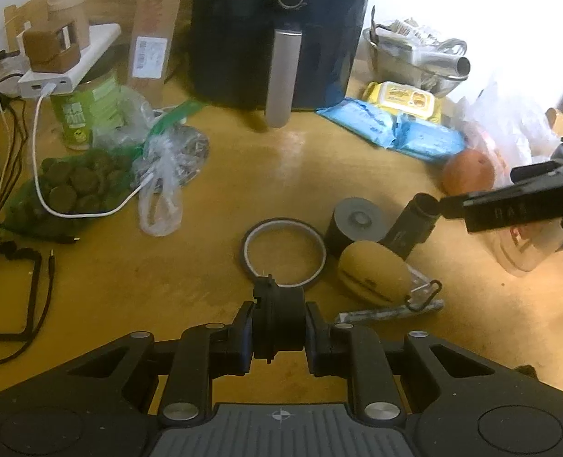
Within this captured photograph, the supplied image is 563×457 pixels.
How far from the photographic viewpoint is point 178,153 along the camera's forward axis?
0.381 metres

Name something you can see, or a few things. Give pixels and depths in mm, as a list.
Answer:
- table (191,266): 320 mm

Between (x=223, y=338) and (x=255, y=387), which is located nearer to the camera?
(x=223, y=338)

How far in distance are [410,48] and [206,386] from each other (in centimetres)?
56.7

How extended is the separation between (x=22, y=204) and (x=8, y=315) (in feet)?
0.386

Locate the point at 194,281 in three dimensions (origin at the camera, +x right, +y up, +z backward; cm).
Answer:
(-8.2, -4.9, -31.1)

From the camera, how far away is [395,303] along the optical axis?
29.3cm

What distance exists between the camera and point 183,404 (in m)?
0.060

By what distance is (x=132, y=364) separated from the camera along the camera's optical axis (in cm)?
7.5

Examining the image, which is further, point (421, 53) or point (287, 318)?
point (421, 53)

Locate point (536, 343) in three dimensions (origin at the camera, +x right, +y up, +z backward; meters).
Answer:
(0.316, -0.141, -0.315)

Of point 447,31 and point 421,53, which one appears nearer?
point 421,53

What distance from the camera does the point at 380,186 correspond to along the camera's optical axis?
1.429 ft

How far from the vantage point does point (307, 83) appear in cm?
46.5

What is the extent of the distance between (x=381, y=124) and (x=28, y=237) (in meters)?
0.498

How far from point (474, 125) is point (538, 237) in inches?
9.20

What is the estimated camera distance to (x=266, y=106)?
0.412 m

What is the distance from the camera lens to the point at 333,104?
515 mm
